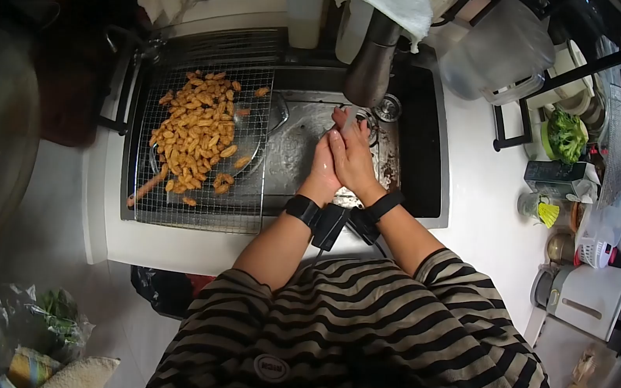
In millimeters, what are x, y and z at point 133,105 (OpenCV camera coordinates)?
(-417, -211, 426)

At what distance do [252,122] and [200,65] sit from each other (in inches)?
7.79

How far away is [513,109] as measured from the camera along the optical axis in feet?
1.460

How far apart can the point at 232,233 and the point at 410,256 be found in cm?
32.2

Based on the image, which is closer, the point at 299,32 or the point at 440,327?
the point at 440,327

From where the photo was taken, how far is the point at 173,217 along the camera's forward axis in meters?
0.431

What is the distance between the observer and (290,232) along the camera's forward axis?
34.4 centimetres

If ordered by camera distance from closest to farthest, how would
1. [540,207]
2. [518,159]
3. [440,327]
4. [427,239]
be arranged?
[440,327]
[427,239]
[540,207]
[518,159]

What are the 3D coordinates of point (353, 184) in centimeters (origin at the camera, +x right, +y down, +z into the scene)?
(6.7, -1.6, 37.3)

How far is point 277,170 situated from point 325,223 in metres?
0.324

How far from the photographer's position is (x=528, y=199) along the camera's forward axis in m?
0.430

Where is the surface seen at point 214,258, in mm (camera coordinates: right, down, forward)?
(-192, 129, 441)

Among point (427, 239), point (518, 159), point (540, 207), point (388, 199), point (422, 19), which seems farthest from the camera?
point (518, 159)

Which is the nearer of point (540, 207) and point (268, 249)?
point (268, 249)

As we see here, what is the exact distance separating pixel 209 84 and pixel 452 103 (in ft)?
1.779

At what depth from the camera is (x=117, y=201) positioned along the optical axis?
425 mm

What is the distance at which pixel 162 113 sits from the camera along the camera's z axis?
0.427 m

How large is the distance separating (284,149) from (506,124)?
0.613m

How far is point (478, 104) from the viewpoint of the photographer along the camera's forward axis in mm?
465

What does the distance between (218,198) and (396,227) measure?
32.2 centimetres

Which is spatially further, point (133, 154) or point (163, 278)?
point (163, 278)

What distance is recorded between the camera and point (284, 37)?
0.439 metres

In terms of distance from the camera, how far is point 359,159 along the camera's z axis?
0.365 metres
